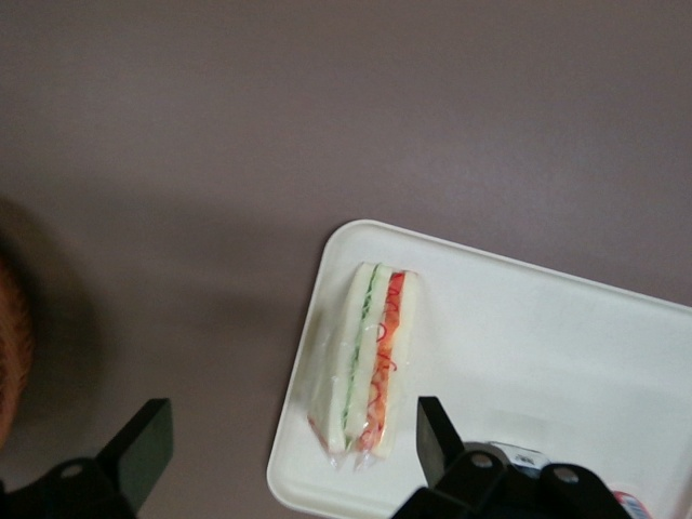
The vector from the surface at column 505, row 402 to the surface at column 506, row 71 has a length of 10.9 inches.
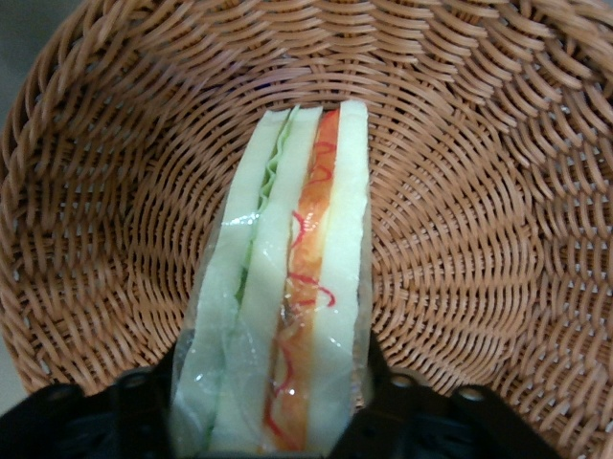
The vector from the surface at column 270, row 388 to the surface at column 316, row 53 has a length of 5.4 inches.
